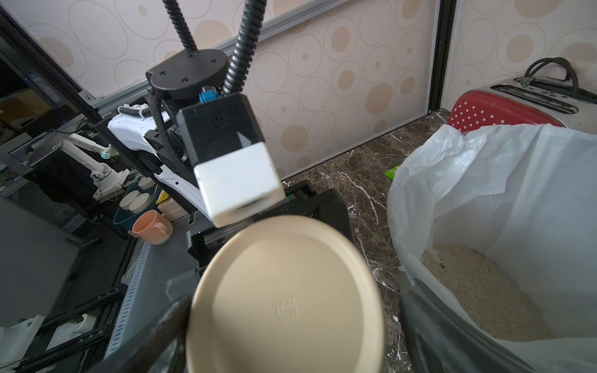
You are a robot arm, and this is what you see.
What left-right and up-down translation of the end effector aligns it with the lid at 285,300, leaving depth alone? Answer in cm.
left by 0.6 / up by 1.1
